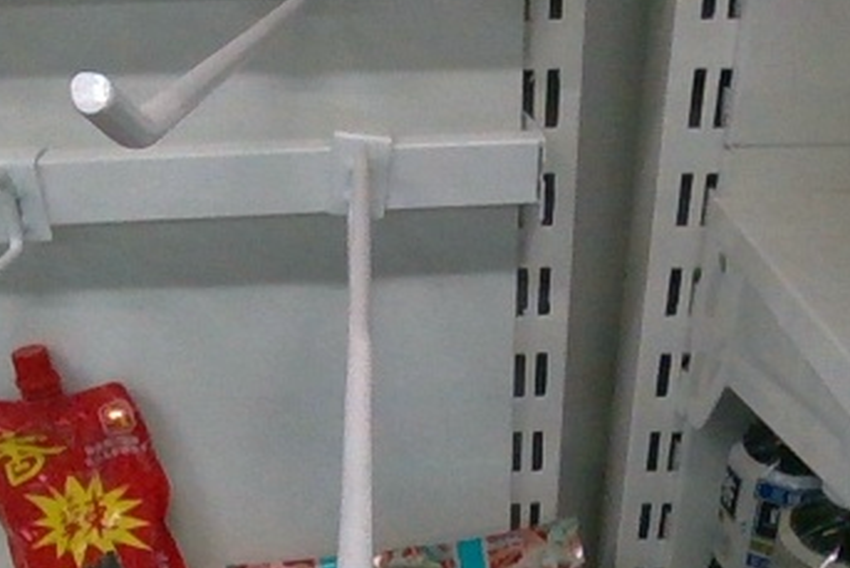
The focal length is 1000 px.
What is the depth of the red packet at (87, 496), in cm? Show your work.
True span ≈ 8.4 cm
Opposite edges: (6, 528), (161, 468)
Span in pixels = √((161 − 6)² + (528 − 468)²) = 166 px
Depth = focal length × true span / span in pixels = 1000 × 8.4 / 166 = 50.6 cm
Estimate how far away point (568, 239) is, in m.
0.504
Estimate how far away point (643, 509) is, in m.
0.583
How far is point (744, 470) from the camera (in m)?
0.511
